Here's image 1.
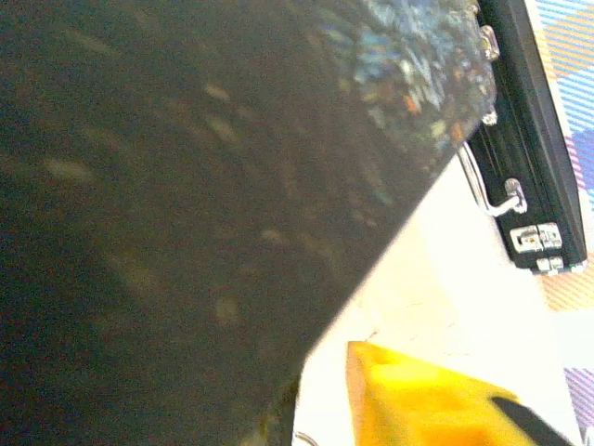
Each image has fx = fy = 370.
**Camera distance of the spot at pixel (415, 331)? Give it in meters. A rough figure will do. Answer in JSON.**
{"answer_m": 0.20}

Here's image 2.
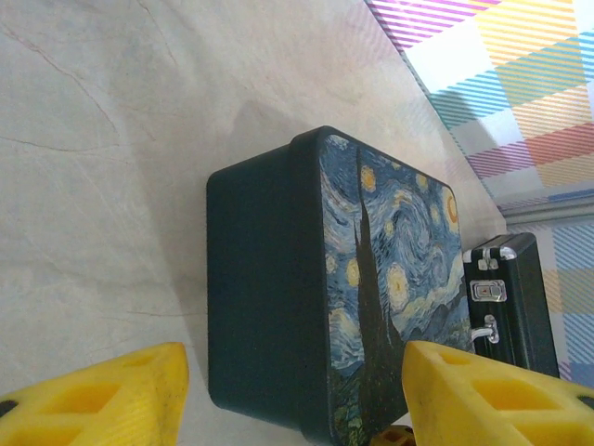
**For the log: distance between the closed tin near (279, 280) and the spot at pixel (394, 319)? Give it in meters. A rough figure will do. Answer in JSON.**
{"answer_m": 0.06}

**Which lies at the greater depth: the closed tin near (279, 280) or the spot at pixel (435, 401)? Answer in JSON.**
{"answer": "closed tin near (279, 280)"}

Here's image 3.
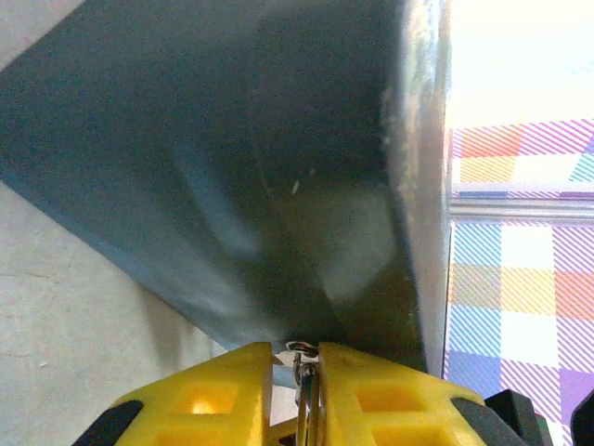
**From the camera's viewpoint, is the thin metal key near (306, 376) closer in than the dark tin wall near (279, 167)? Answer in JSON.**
{"answer": false}

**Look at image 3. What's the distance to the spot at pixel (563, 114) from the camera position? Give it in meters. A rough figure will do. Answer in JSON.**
{"answer_m": 0.50}

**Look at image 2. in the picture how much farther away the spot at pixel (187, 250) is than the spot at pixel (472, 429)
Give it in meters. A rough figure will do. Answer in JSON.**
{"answer_m": 0.12}

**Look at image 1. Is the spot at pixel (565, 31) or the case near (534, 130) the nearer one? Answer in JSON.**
{"answer": "case near (534, 130)"}

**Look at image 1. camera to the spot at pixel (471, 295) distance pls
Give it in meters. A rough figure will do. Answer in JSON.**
{"answer_m": 0.28}

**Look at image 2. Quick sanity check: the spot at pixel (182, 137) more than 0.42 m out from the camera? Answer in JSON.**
{"answer": false}

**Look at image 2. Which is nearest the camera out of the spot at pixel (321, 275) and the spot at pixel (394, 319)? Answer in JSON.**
{"answer": "spot at pixel (321, 275)"}

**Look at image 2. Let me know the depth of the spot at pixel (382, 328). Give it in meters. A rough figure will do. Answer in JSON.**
{"answer_m": 0.16}

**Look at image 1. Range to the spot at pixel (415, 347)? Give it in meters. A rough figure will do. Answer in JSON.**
{"answer_m": 0.20}

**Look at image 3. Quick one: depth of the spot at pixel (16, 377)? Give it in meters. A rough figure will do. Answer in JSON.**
{"answer_m": 0.07}

